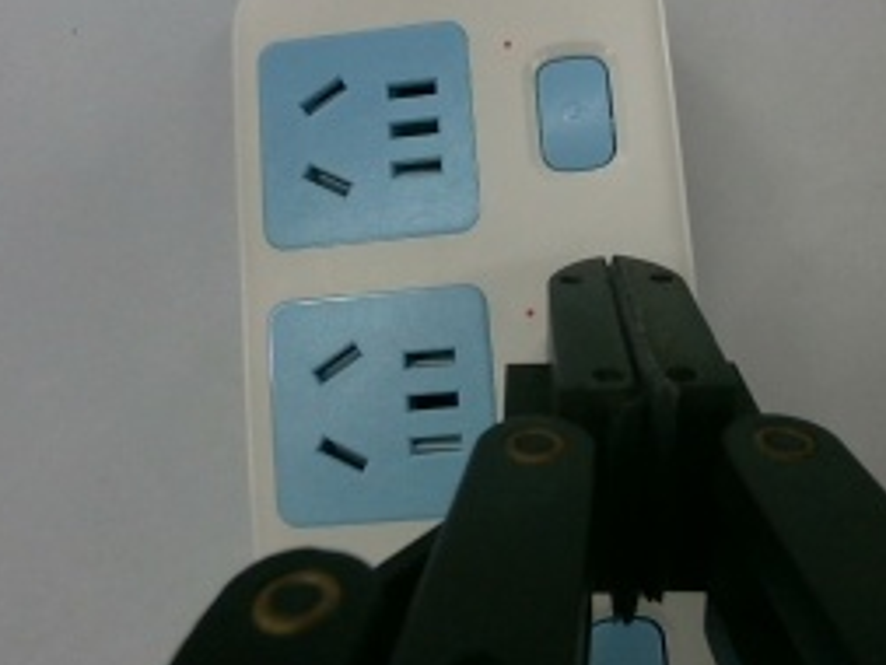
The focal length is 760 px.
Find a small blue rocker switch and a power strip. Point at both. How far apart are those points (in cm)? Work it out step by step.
Small blue rocker switch: at (572, 113), depth ≈ 11.7 cm
Power strip: at (457, 225), depth ≈ 11.6 cm
Difference across the image ≈ 2.5 cm
Depth difference = 11.7 - 11.6 = 0.1 cm
Total distance = sqrt(difference across the image^2 + depth difference^2) = sqrt(2.5^2 + 0.1^2) = 2.5 cm
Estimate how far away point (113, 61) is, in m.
0.156
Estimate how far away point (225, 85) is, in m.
0.153
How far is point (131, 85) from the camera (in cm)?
15.5
